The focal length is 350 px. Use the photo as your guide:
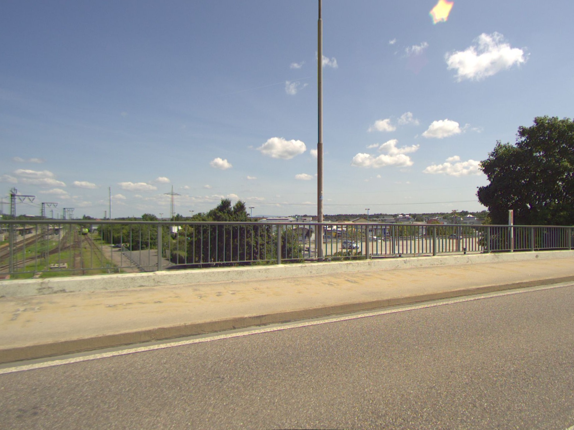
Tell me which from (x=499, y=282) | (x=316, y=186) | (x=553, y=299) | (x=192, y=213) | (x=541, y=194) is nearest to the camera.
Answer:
(x=553, y=299)

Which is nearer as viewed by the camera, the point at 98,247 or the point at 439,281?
the point at 98,247

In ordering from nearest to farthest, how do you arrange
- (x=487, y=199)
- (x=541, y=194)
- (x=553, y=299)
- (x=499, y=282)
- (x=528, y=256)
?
(x=553, y=299), (x=499, y=282), (x=528, y=256), (x=541, y=194), (x=487, y=199)

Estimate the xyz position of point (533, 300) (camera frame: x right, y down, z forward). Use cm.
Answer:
(447, 150, 612)

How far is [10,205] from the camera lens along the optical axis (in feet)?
167

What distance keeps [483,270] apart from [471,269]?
0.26 m

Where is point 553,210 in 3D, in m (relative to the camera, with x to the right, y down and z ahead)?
(15.73, -0.26, 19.89)

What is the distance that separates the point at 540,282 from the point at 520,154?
17666mm

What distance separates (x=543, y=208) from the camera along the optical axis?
19.7 metres

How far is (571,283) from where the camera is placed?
7.61 metres

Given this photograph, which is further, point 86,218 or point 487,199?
point 487,199

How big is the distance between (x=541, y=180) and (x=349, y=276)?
20622 mm

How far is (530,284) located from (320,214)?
197 inches

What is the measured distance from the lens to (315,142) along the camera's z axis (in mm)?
8740

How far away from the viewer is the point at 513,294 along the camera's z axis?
649 centimetres

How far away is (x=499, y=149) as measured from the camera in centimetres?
2345

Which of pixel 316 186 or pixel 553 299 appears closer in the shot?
pixel 553 299

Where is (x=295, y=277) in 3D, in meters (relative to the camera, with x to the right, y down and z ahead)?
(0.19, 1.27, 7.43)

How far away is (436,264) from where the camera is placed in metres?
9.45

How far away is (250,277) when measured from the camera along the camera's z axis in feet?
24.2

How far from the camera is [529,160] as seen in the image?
21404 millimetres

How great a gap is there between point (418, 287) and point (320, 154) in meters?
3.85

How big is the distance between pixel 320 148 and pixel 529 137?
2096cm
